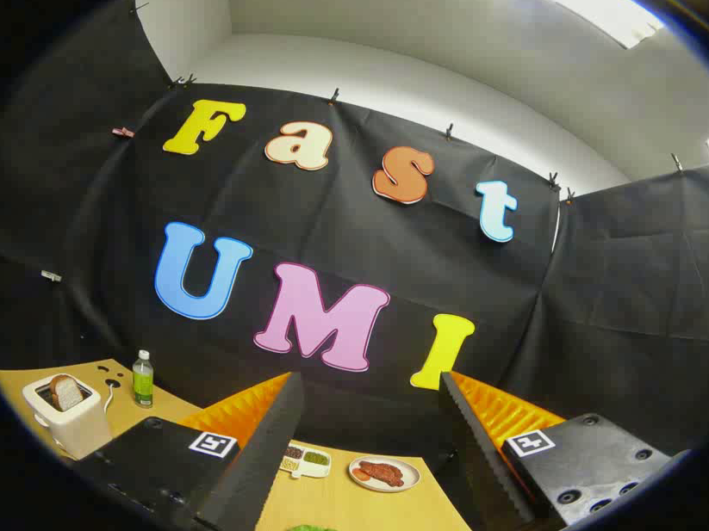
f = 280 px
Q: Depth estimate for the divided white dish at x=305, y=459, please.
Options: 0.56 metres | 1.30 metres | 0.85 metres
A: 0.56 metres
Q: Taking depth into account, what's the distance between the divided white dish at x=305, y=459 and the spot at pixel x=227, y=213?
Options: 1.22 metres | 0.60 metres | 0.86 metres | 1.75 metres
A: 0.86 metres
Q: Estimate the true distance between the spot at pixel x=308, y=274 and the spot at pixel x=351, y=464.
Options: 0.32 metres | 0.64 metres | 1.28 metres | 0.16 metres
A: 0.64 metres
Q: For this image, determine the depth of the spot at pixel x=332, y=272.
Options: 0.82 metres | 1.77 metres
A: 0.82 metres
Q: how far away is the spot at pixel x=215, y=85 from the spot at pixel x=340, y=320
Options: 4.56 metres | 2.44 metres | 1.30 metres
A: 1.30 metres
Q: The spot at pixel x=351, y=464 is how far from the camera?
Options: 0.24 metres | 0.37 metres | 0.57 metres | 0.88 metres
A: 0.57 metres
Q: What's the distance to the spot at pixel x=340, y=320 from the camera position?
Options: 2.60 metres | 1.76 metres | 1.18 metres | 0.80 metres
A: 0.80 metres
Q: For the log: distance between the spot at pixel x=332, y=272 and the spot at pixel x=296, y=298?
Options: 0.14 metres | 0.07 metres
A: 0.14 metres
